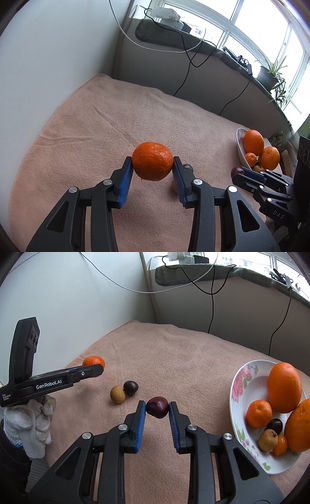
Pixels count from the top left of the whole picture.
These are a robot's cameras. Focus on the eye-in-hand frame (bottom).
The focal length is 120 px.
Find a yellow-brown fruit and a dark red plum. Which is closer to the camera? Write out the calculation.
Yellow-brown fruit: at (117, 394), depth ≈ 17.5 cm
Dark red plum: at (157, 407), depth ≈ 11.1 cm
Compare the depths: 11.1 < 17.5
Answer: dark red plum
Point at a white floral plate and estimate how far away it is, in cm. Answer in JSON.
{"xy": [242, 388], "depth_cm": 13.4}
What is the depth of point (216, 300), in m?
0.29
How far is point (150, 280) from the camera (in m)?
0.38
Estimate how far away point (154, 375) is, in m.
0.21
